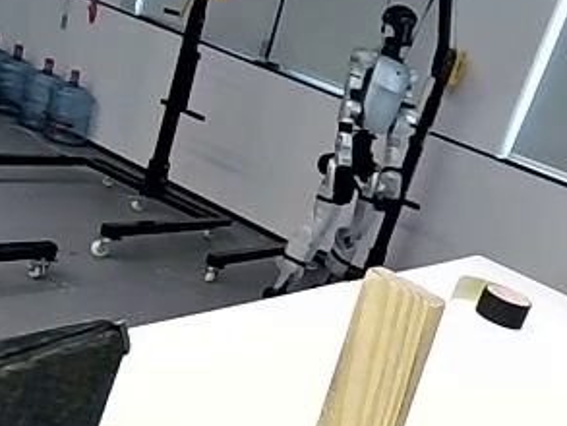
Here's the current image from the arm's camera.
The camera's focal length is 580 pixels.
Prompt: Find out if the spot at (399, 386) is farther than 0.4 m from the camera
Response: No.

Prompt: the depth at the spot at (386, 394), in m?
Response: 0.19 m from the camera.

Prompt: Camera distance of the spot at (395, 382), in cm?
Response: I'd estimate 19 cm.

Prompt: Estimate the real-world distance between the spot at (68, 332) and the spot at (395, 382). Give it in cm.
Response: It's about 13 cm.

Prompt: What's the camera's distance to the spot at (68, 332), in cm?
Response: Roughly 9 cm from the viewpoint.

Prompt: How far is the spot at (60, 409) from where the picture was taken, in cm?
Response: The spot at (60, 409) sits about 9 cm away.

